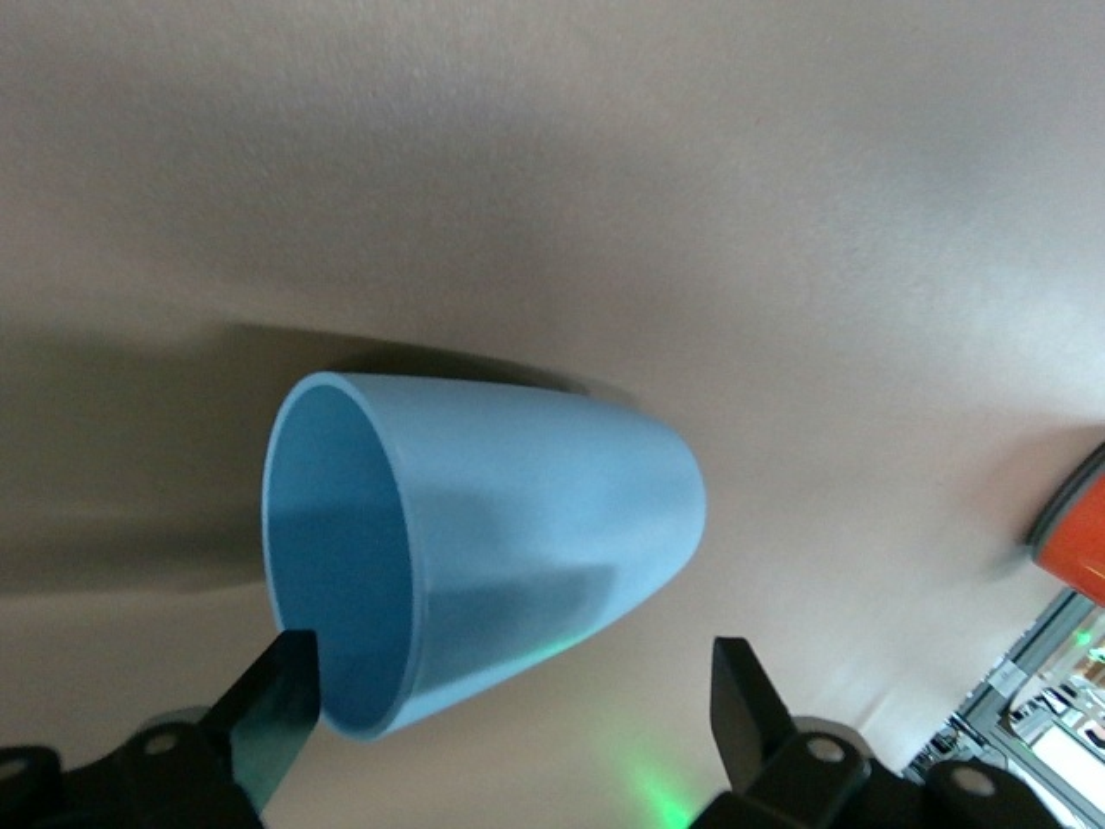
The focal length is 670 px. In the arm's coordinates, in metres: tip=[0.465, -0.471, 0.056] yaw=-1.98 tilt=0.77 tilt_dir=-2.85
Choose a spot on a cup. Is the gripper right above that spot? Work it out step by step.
Cup: pixel (518, 536)
Where the gripper would land: (414, 519)
Gap right in the picture ≈ 0.003 m
Gap up in the picture ≈ 0.048 m (measured in the arm's xy plane; from this camera angle, the point appears below the landing spot)
Picture right, in the arm's axes = (cos(yaw), sin(yaw)) = (cos(-1.98), sin(-1.98)) = (-0.398, -0.917)
Picture up, in the arm's axes = (-sin(yaw), cos(yaw)) = (0.917, -0.398)
Move = gap right × picture right + gap up × picture up = 0.003 × (-0.398, -0.917) + 0.048 × (0.917, -0.398) = (0.043, -0.022) m
Target = tip + move = (0.465, -0.471) + (0.043, -0.022) = (0.508, -0.493) m
Length of the move = √(0.043² + (-0.022)²) = 0.048 m
Lined up (within 0.02 m)? 0.048 ≥ 0.02, so no
